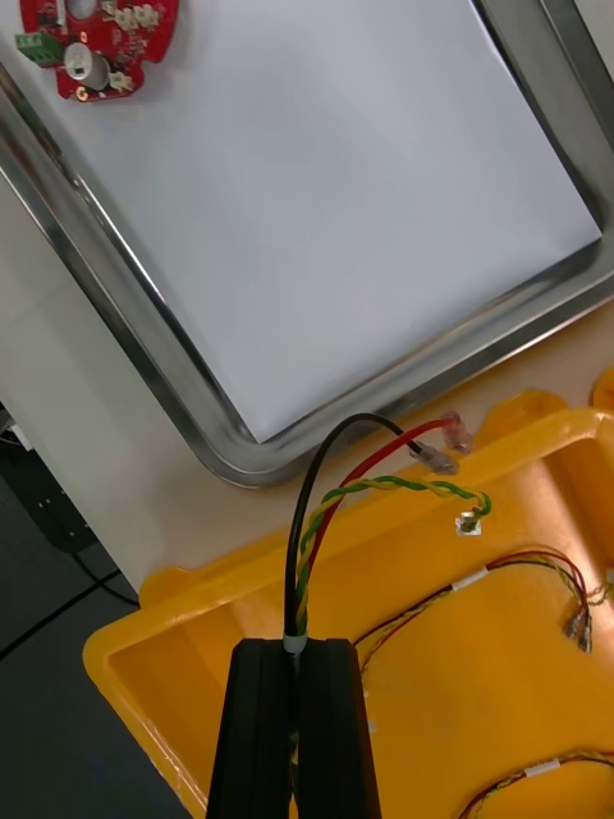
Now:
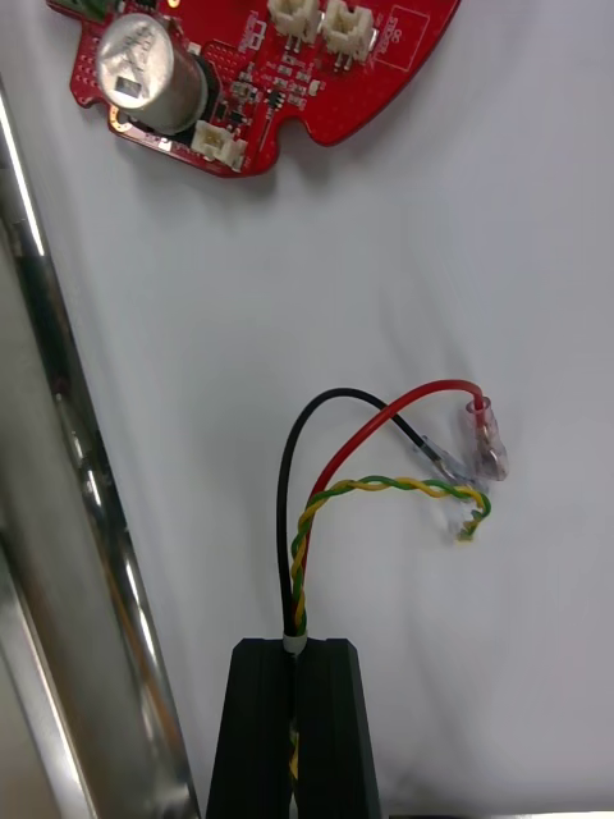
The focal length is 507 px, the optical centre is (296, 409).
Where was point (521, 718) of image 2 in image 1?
[376, 295]
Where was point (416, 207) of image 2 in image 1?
[209, 74]
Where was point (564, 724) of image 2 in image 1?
[398, 287]
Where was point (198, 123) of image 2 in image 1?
[110, 75]
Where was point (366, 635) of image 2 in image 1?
[284, 286]
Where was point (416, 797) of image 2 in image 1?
[352, 371]
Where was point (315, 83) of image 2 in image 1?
[145, 41]
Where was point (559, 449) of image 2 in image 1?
[318, 147]
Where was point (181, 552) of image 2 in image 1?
[183, 287]
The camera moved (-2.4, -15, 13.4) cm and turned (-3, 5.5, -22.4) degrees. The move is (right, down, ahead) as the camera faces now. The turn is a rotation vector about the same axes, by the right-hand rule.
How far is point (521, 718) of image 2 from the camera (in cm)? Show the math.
Same point in image 1: (376, 295)
Lens distortion: small
Without the rotation = (376, 295) rotated by (3, -5.5, 22.4) degrees = (371, 299)
Shift in y = 299 − 718 = -419 px
Pixels from centre = 299 − 409 = -110 px
Depth = (focal length × move down − pixels from centre × move ahead) / shift = (507 × (-15) − (-110) × 13.4) / (-419) = (-7605 − (-1474)) / (-419) = -6131 / (-419) = 14.6 cm
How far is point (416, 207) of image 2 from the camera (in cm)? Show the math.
Same point in image 1: (209, 74)
Lens distortion: small
Without the rotation = (209, 74) rotated by (3, -5.5, 22.4) degrees = (302, 14)
Shift in y = 14 − 207 = -193 px
Pixels from centre = 14 − 409 = -395 px
Depth = (focal length × move down − pixels from centre × move ahead) / shift = (507 × (-15) − (-395) × 13.4) / (-193) = (-7605 − (-5293)) / (-193) = -2312 / (-193) = 12.0 cm
